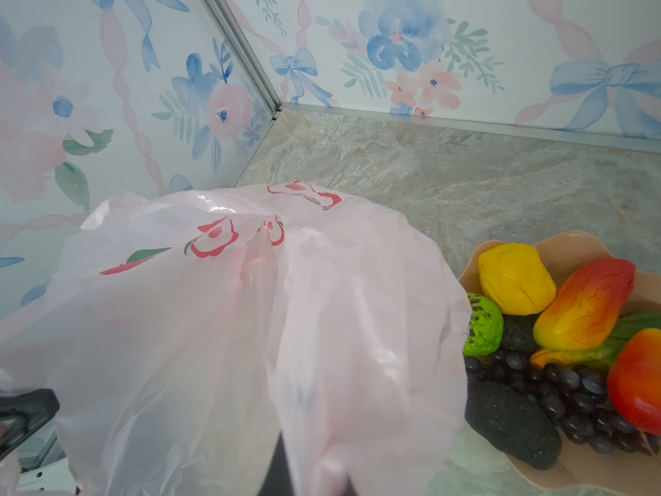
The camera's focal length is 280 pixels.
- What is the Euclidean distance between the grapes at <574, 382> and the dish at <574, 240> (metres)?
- 0.154 metres
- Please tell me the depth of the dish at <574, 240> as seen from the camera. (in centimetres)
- 35.4 centimetres
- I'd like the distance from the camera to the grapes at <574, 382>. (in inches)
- 11.6 inches
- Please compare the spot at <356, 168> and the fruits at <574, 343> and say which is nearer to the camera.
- The fruits at <574, 343>
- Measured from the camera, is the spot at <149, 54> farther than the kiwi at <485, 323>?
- Yes
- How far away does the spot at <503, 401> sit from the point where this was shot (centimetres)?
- 29.2 centimetres
